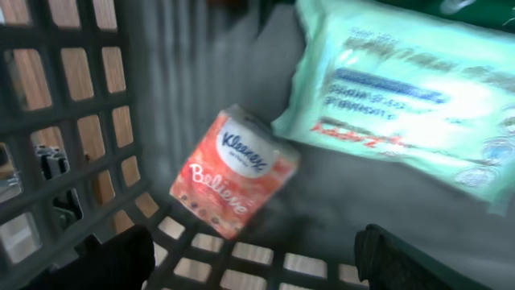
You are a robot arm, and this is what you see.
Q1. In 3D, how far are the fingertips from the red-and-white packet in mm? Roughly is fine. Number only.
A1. 68

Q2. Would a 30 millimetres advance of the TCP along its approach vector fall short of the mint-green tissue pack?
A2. Yes

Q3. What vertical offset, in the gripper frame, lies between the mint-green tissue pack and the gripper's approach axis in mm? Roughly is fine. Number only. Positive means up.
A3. 35

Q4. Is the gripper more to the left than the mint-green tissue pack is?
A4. Yes

